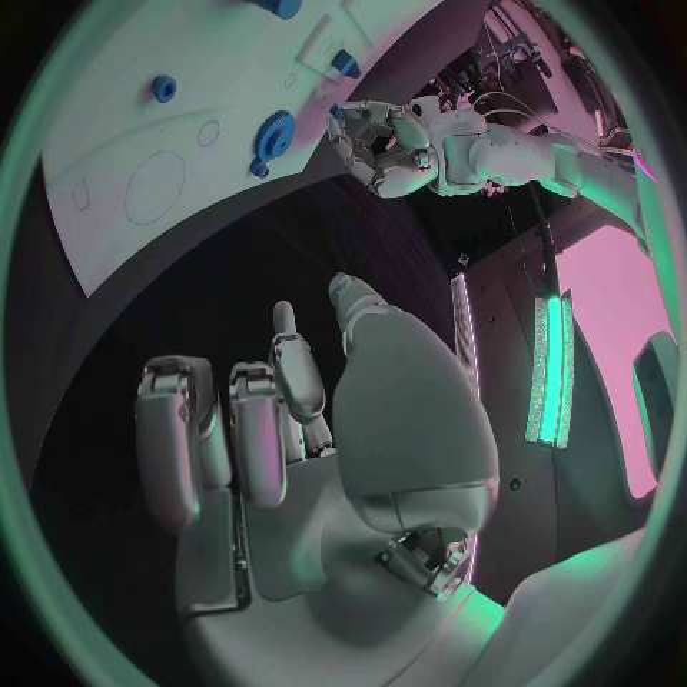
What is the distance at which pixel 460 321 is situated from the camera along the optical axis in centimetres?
239.1

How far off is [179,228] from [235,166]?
3.82 inches

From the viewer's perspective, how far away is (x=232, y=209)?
27.5 cm

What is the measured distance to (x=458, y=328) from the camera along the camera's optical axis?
2356 millimetres

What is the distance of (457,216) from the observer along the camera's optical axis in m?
2.282

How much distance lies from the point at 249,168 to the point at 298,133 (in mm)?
93

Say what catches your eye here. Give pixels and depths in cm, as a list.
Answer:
- gear (269, 139): 17.6 cm

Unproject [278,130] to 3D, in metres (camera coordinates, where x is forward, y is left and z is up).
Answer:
(0.172, 0.072, 0.204)

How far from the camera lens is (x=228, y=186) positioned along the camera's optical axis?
7.73 inches

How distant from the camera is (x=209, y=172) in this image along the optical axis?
0.498 feet

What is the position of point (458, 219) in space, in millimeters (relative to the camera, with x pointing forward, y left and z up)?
(2295, -1766, 1448)

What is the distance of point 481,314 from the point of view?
2167 millimetres

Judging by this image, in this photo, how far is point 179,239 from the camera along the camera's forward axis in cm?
19.8
